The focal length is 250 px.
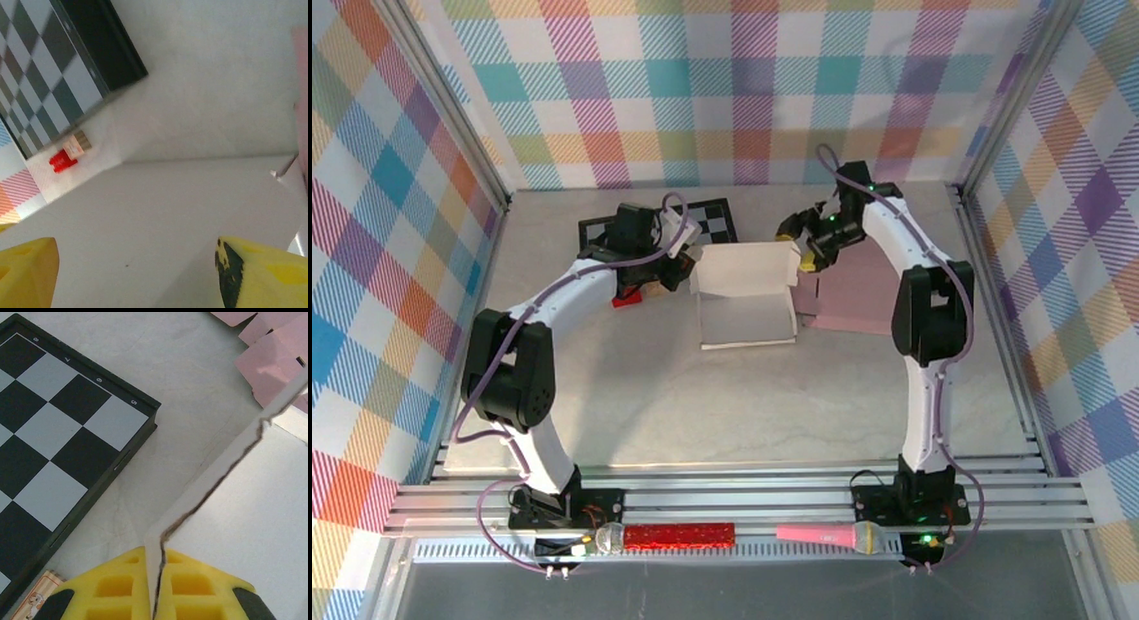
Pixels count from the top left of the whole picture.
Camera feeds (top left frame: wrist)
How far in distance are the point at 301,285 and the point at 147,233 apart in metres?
0.086

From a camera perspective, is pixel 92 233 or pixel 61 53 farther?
pixel 61 53

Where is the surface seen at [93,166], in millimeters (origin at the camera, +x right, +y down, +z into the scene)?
(-90, 19, 371)

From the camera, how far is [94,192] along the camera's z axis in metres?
0.236

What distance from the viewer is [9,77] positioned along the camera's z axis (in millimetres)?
318

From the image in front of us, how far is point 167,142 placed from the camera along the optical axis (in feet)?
0.779

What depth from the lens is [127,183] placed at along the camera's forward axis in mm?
228

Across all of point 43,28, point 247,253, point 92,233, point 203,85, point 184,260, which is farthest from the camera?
point 43,28

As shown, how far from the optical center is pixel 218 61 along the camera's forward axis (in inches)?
6.60

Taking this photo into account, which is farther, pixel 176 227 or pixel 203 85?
pixel 203 85

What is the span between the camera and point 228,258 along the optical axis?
84 millimetres

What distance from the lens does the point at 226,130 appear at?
0.189m

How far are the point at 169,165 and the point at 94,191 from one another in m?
0.077

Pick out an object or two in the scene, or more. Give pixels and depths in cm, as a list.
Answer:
- white panel (186,218): 14.0 cm

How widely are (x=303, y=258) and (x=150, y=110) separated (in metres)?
0.178

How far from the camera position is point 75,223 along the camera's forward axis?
184mm

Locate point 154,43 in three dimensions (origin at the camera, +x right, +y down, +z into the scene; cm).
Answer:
(0.0, -8.4, 19.3)

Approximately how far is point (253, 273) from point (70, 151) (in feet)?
1.098
